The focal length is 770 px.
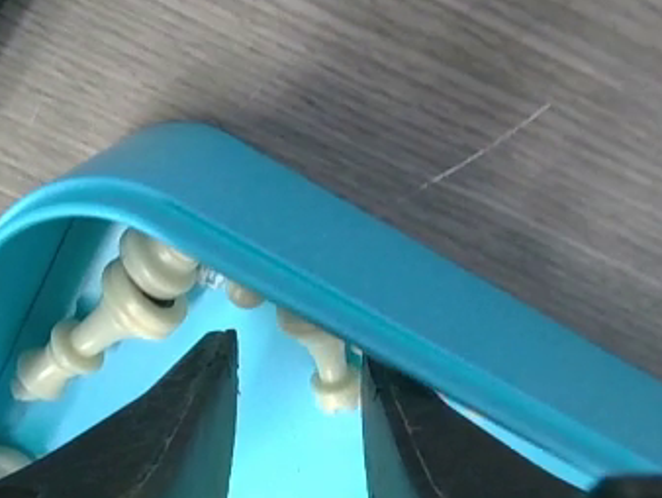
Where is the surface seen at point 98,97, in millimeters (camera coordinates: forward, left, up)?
(159, 49, 32)

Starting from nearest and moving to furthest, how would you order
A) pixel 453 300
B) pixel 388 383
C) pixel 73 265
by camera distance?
1. pixel 388 383
2. pixel 453 300
3. pixel 73 265

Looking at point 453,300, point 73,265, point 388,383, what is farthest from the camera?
point 73,265

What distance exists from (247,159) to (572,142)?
0.216ft

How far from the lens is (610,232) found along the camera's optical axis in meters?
0.162

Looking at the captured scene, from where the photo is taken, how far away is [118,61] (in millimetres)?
157

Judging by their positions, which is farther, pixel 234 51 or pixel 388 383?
pixel 234 51

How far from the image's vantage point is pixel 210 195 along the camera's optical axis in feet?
0.398

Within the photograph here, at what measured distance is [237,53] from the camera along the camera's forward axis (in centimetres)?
15.5

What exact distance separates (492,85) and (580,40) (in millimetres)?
19

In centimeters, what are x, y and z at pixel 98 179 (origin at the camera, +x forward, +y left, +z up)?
(11.2, 3.4, 1.0)

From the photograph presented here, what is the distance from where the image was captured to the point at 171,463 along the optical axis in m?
0.083

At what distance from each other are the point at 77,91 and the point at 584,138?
4.13 inches

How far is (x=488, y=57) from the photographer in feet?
0.501

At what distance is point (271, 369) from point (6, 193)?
0.070 metres

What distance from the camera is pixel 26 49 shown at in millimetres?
157

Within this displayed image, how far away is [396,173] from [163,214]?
6.4 centimetres

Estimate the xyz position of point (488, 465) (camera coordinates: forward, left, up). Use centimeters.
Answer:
(8.5, -1.7, -2.4)

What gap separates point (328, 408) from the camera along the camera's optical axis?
0.546 ft

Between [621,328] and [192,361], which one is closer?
[192,361]

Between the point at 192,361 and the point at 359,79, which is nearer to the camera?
the point at 192,361

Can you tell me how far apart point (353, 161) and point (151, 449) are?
0.288ft

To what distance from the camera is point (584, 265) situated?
0.541ft
